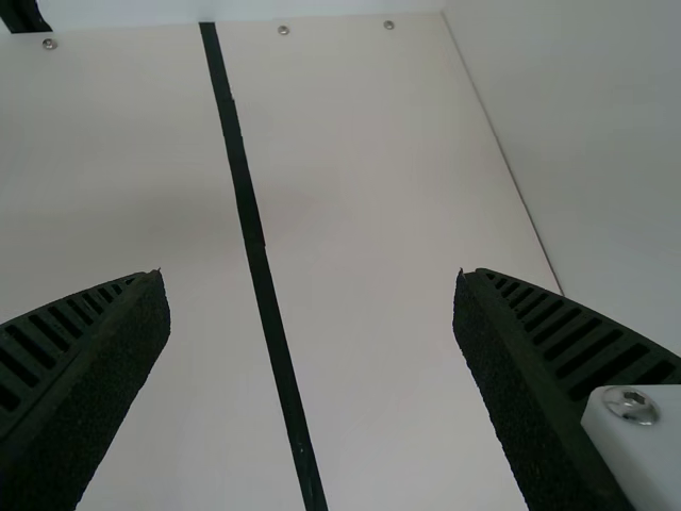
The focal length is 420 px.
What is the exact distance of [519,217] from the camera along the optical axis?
480 millimetres

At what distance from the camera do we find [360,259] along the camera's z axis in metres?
0.43

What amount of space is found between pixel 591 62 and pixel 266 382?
16.21 inches

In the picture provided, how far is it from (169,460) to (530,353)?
347mm

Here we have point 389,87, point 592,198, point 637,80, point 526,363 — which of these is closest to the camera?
point 526,363

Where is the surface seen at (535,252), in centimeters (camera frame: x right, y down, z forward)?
(21.8, -0.2, 46.8)

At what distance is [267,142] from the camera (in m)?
0.45

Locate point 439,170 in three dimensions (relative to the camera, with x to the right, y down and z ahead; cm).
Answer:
(11.4, -9.7, 48.2)

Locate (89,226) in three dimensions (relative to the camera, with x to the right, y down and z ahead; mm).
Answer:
(-237, -27, 390)

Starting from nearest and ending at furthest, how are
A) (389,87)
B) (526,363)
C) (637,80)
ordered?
(526,363) → (637,80) → (389,87)

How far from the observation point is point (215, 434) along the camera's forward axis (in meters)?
0.35

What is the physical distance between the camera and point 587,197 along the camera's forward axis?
407mm

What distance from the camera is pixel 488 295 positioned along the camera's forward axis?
100mm

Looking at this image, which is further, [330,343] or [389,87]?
[389,87]

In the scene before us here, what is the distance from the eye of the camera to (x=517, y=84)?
46.6 cm

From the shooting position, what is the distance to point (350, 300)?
410mm

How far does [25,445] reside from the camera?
0.06 meters

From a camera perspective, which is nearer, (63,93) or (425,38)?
(63,93)

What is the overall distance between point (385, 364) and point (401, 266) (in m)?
0.10

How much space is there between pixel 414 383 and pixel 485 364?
318 millimetres

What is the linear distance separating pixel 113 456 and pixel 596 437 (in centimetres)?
37.5

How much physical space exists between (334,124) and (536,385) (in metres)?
0.44

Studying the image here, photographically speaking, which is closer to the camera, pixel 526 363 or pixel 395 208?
pixel 526 363
